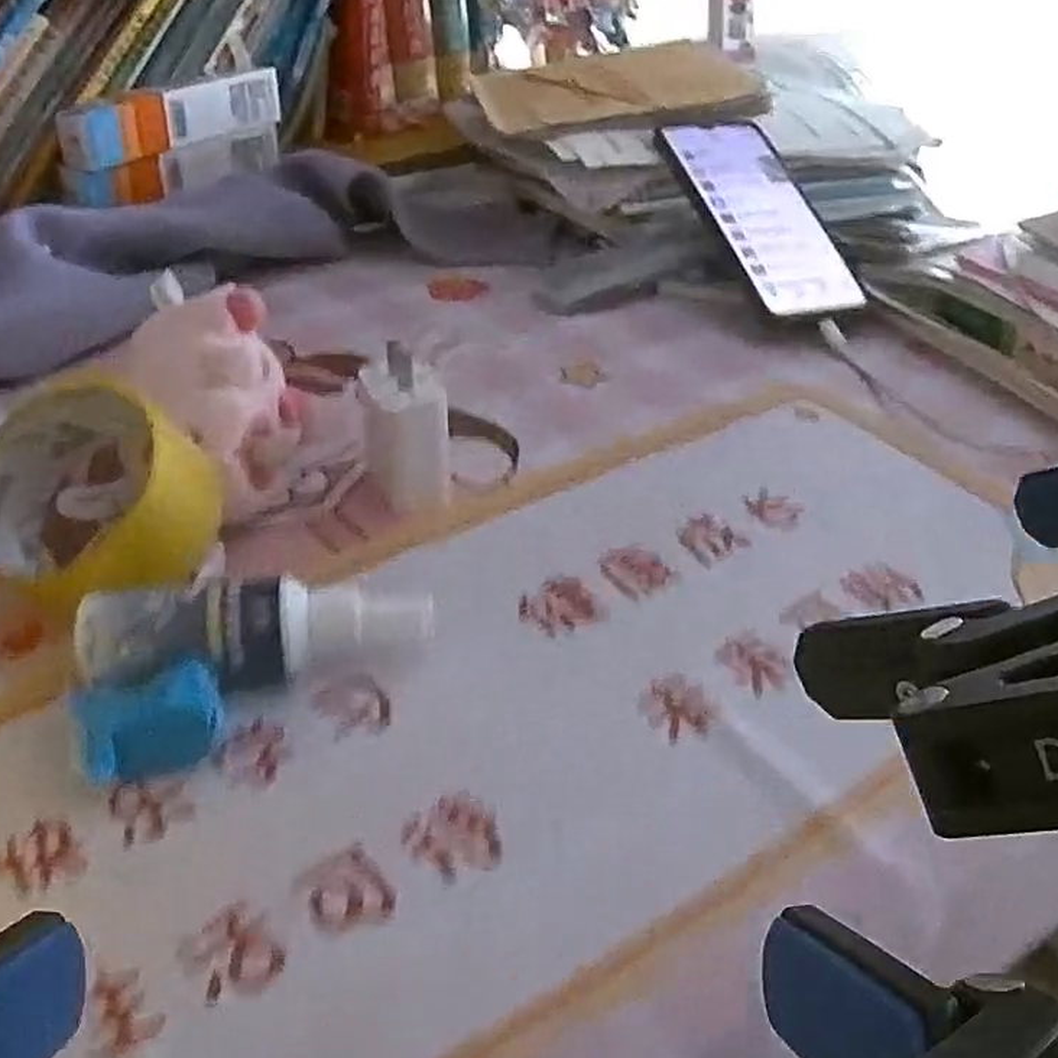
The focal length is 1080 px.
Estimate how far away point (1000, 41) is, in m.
1.238
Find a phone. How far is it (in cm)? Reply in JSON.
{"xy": [732, 166], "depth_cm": 57.4}
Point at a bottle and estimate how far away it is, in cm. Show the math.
Location: (250, 630)
Endpoints: (74, 640), (430, 631)
Apparent span = sqrt((430 - 74)^2 + (640 - 631)^2) = 356 px
True span: about 11.8 cm
Distance = focal length * true span / apparent span = 1080 * 11.8 / 356 = 35.8 cm
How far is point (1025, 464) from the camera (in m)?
0.449
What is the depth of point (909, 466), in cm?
45.0
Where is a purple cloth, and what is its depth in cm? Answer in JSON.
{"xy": [49, 285], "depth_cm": 54.2}
